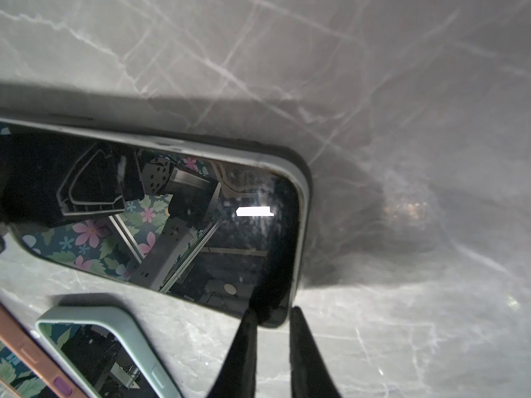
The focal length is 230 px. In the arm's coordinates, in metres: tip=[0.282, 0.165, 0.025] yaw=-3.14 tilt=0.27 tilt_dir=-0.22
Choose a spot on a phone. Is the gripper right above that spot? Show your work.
Phone: pixel (179, 215)
Spot straight below the gripper: (269, 312)
Offset right in the picture ~ -0.040 m
Offset up in the picture ~ 0.037 m
Picture right, in the arm's axes = (cos(yaw), sin(yaw)) = (cos(-3.14), sin(-3.14)) = (-1.000, -0.002)
Picture up, in the arm's axes = (-sin(yaw), cos(yaw)) = (0.002, -1.000)
Move = offset right * picture right + offset up * picture up = -0.040 * (-1.000, -0.002) + 0.037 * (0.002, -1.000) = (0.040, -0.037) m
Goal = tip + move = (0.282, 0.165) + (0.040, -0.037) = (0.322, 0.128) m
Distance to move = sqrt(0.040**2 + (-0.037)**2) = 0.054 m
Lined up (within 0.02 m)? 0.054 >= 0.02, so no
